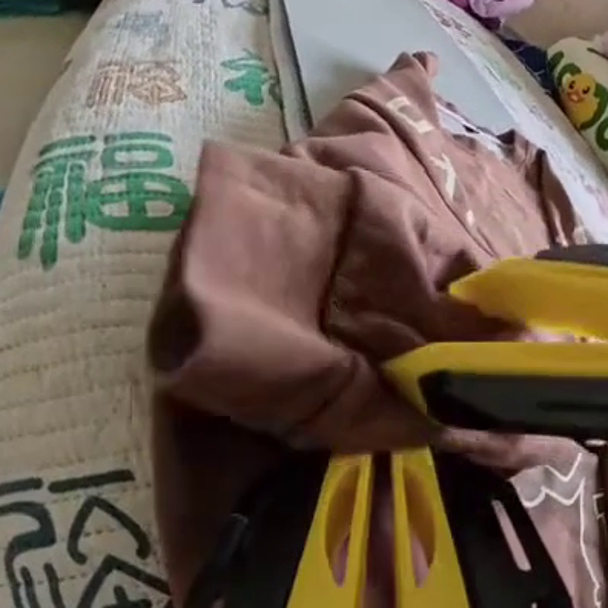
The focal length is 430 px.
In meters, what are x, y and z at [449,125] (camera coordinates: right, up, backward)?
(0.130, 0.179, -0.396)

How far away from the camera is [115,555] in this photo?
0.366ft

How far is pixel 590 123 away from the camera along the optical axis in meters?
1.102

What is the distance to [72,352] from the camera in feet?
0.493

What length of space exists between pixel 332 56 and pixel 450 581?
1.321 ft

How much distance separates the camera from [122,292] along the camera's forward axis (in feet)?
0.554

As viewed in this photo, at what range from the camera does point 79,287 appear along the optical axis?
167mm

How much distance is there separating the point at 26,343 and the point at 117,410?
4.9 cm

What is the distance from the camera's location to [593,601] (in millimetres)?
159

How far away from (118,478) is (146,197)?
0.132 m

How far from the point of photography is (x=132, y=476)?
5.03 inches

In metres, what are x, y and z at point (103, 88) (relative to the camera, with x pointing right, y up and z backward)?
(-0.130, 0.144, -0.256)

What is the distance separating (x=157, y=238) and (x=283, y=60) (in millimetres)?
241

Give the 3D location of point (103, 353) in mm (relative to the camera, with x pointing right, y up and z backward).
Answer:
(-74, -14, -152)

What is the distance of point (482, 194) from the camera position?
0.348m

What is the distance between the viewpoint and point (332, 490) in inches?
3.65

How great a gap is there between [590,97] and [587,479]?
1.362 metres

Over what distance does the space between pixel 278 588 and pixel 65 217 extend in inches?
7.29
